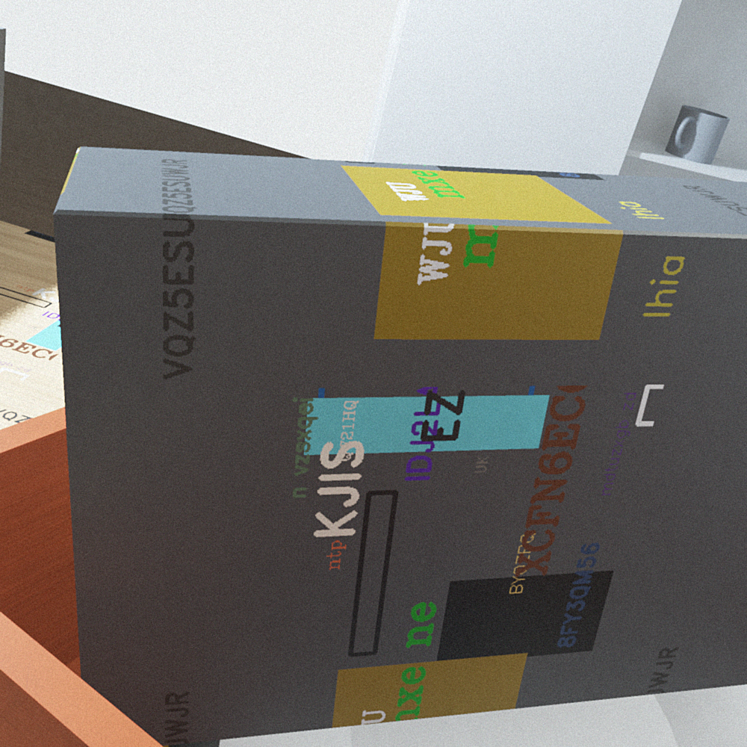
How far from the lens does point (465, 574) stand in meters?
0.24

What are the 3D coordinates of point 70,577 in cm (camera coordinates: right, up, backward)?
(-11.4, -7.6, -32.6)

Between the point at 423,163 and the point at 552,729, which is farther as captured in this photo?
the point at 423,163

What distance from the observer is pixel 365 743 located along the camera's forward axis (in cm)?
28.2

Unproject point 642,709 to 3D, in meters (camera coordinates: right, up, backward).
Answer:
(0.095, -0.119, -0.308)

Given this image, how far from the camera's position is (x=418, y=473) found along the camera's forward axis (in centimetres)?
22.3

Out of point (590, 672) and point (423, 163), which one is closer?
point (590, 672)

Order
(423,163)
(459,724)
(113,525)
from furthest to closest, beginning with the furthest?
1. (423,163)
2. (459,724)
3. (113,525)

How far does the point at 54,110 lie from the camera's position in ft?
14.40

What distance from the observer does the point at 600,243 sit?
0.674ft

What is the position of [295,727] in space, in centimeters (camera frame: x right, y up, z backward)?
(-2.3, -10.3, -25.4)

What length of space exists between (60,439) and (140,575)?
89 mm

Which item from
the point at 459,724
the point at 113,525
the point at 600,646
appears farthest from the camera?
the point at 459,724

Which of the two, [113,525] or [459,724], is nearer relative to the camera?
[113,525]

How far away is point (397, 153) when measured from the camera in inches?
57.96

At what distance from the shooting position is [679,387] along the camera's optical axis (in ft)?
0.75

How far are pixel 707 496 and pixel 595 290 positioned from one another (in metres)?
0.08

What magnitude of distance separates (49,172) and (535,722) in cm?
361.5

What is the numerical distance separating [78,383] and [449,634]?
128 millimetres

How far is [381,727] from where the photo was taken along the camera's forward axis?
0.29 meters

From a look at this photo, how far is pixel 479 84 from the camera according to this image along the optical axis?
4.673 feet

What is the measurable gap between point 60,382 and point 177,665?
0.35 m

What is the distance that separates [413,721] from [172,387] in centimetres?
15.8
